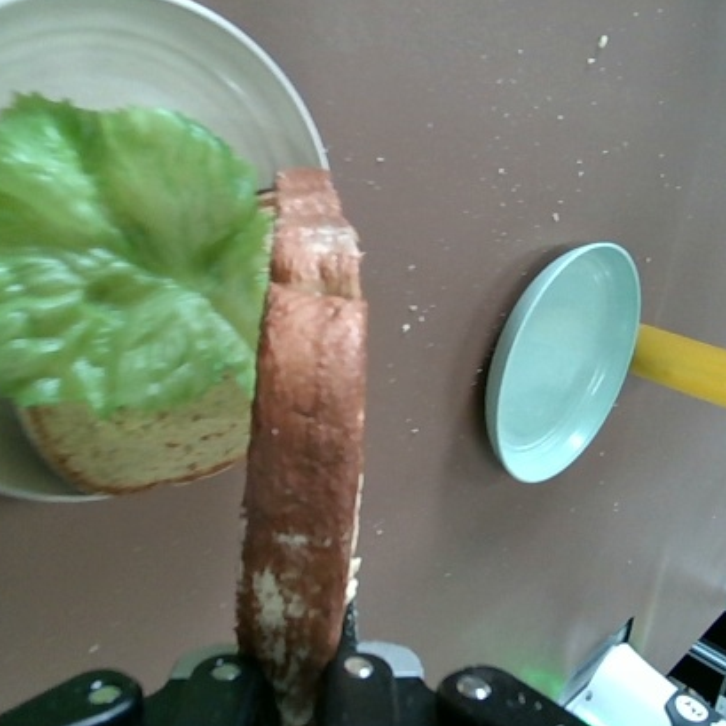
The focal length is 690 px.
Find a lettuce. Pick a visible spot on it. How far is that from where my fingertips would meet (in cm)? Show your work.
Where the fingertips would meet: at (305, 615), depth ≈ 16.4 cm
Lettuce: at (103, 240), depth ≈ 24.8 cm
Ahead = object depth − fingertip depth = 24.8 − 16.4 = 8.4 cm
Right of the fingertips ≈ -7.8 cm
Down from the fingertips ≈ -10.4 cm
Total distance = √(ahead² + right² + down²) = √(8.4² + (-7.8)² + (-10.4)²) = 15.5 cm
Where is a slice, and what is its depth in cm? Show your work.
Position in the image: (309, 409)
Edges: (248, 457), (362, 465)
Size in the image = √((362 − 248)² + (465 − 457)²) = 114 px
True size ≈ 1.8 cm
Distance = focal length × true size / size in the image = 690 × 1.8 / 114 = 10.9 cm
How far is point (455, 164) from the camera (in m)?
0.410
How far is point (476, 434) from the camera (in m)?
0.522
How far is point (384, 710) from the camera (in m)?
0.103
